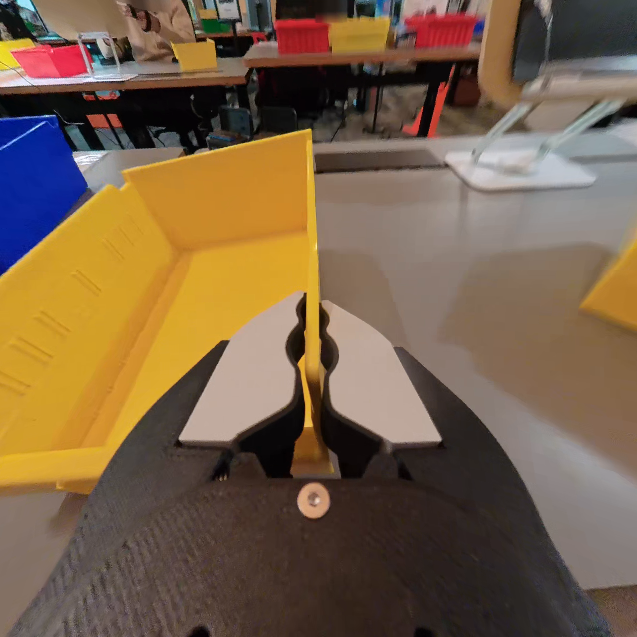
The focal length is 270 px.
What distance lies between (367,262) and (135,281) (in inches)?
10.28

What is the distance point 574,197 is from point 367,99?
419.1 cm

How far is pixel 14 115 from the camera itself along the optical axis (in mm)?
1393

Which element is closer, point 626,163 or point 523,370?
point 523,370

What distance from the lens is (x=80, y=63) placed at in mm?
1457

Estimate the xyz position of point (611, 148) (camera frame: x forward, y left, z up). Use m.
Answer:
(0.580, -0.637, 0.368)

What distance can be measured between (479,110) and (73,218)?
480.8cm

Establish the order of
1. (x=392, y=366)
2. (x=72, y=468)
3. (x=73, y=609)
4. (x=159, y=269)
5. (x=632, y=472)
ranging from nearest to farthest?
(x=73, y=609)
(x=392, y=366)
(x=72, y=468)
(x=632, y=472)
(x=159, y=269)

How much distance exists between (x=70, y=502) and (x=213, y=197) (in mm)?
297

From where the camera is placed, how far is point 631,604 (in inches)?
5.78

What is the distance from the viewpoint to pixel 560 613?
3.8cm

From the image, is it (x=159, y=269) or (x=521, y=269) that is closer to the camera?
(x=159, y=269)

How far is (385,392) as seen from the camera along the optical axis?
0.250 feet

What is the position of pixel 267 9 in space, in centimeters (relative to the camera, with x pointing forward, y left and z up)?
(238.0, 45.4, 275.2)

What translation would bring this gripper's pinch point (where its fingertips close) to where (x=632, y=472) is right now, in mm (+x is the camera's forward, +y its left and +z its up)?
(42, -221, -117)

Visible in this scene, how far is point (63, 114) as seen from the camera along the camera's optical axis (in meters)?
1.423

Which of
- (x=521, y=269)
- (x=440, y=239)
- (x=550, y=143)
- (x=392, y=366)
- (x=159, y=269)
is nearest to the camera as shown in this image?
(x=392, y=366)

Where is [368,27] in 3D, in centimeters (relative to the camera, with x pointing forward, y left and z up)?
(130.1, -24.5, 141.6)

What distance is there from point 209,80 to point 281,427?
1821 millimetres

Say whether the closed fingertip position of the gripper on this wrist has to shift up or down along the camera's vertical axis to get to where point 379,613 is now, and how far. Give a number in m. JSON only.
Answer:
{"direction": "down", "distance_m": 0.051}

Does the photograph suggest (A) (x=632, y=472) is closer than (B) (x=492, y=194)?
Yes

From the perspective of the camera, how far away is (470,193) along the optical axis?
1.506ft

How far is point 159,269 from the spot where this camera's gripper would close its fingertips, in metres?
0.251

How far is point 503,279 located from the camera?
1.040 ft

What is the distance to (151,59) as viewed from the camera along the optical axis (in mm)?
1758

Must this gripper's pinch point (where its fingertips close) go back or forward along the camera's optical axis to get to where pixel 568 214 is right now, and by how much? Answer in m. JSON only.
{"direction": "forward", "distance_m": 0.265}

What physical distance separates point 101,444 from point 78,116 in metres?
2.069
